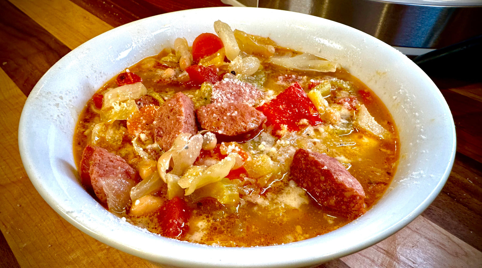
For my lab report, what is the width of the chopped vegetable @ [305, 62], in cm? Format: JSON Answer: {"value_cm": 0.9}
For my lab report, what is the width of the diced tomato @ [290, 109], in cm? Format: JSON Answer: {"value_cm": 2.6}
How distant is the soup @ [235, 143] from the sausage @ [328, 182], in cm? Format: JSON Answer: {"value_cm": 3.9}
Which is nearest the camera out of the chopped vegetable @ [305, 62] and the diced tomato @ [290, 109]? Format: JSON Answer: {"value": "diced tomato"}
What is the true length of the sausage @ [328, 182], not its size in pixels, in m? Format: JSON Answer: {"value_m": 0.031}
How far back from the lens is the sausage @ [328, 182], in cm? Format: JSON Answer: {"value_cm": 14.0}
